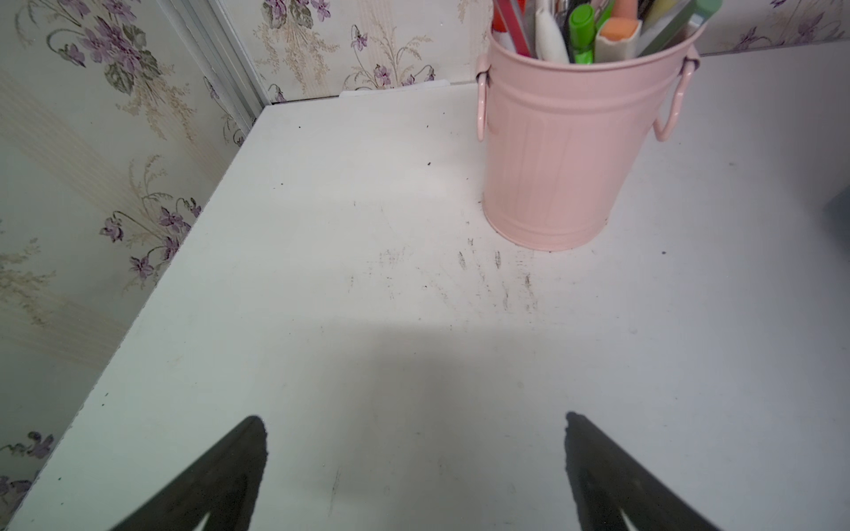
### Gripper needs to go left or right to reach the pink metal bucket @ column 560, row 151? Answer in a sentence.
To center on the pink metal bucket @ column 560, row 151, the arm must translate right.

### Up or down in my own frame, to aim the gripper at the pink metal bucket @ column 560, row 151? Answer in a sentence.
In the gripper's frame, pointing straight at the pink metal bucket @ column 560, row 151 requires the gripper to move up.

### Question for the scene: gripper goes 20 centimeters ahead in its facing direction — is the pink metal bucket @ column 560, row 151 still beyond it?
no

